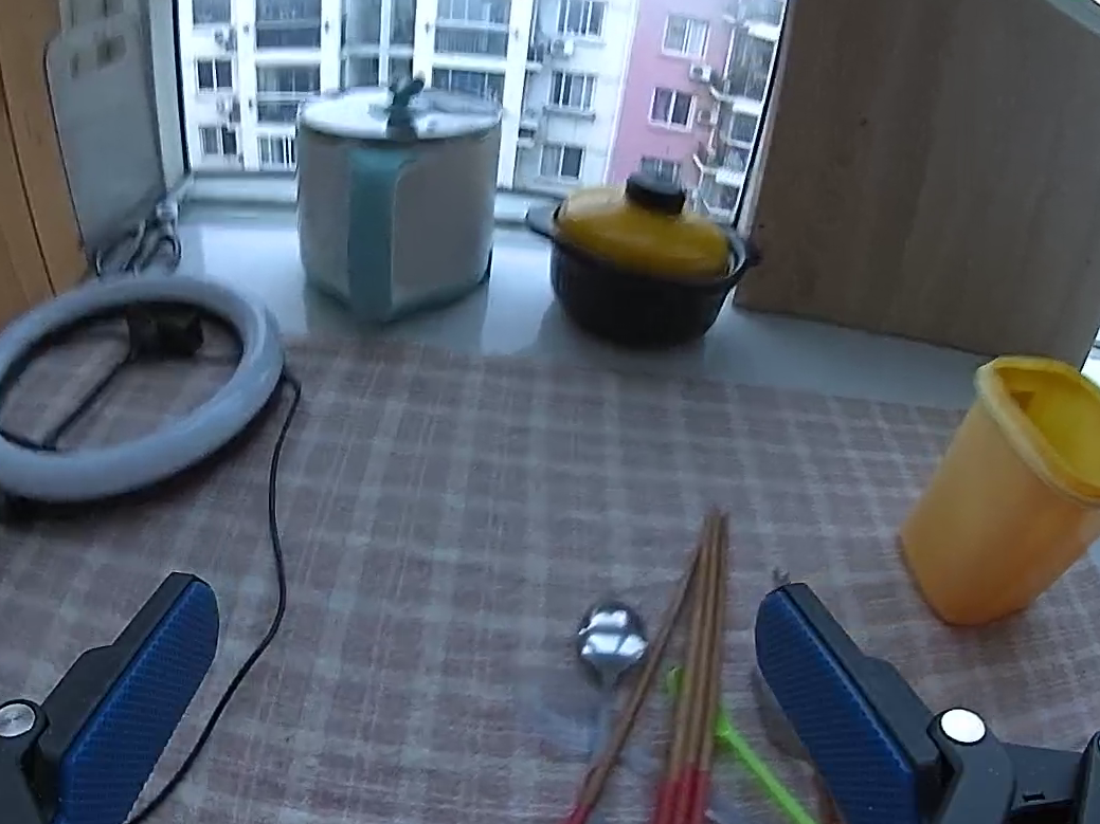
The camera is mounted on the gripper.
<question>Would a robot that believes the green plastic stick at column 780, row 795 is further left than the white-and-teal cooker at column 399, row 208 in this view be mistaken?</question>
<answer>yes</answer>
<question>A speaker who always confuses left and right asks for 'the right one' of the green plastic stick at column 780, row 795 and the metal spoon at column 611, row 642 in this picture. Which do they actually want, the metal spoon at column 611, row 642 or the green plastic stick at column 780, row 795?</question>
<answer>the metal spoon</answer>
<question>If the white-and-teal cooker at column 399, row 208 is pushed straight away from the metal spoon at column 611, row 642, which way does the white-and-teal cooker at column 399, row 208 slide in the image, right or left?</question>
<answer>left</answer>
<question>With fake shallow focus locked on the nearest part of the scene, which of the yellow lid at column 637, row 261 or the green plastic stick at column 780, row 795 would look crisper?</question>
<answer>the green plastic stick</answer>
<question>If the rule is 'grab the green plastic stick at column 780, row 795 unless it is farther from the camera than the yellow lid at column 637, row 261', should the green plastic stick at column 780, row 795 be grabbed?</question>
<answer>yes</answer>
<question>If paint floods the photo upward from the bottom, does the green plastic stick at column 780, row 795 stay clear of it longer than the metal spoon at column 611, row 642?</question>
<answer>no</answer>
